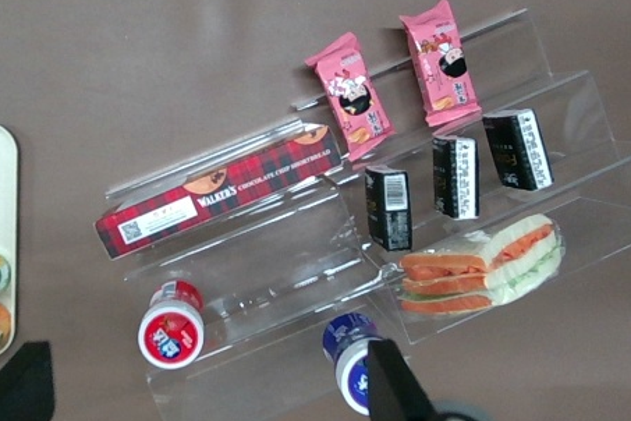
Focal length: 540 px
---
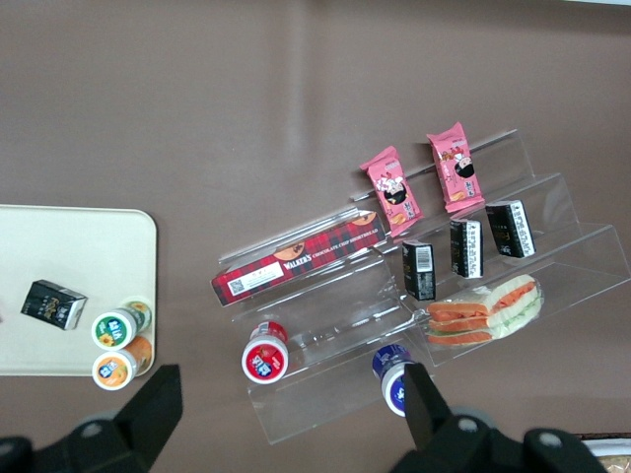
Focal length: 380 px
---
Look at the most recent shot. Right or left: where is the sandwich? Right.
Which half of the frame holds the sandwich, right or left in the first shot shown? Right.
